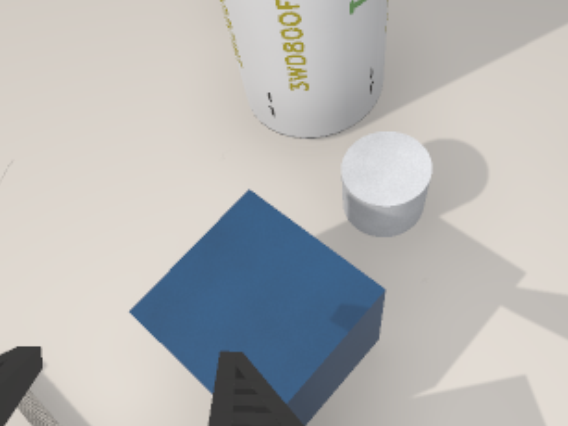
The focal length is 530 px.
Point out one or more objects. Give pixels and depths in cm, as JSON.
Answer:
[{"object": "cube", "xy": [267, 306], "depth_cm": 15.9}, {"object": "can", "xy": [304, 2], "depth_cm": 18.4}, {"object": "cap", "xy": [385, 182], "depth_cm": 20.7}]

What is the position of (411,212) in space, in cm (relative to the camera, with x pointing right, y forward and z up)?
(5.0, 21.2, 0.0)

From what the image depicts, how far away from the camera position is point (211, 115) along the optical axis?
0.883 ft

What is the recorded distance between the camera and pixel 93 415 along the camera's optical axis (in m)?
0.20

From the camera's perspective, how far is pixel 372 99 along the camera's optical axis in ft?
0.81

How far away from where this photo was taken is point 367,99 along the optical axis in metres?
0.24

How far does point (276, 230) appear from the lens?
0.559 ft

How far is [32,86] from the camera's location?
29.6 centimetres

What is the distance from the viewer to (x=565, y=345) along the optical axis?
0.646 ft

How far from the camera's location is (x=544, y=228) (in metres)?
0.22

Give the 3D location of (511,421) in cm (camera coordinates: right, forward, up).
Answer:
(7.9, 18.7, -7.3)
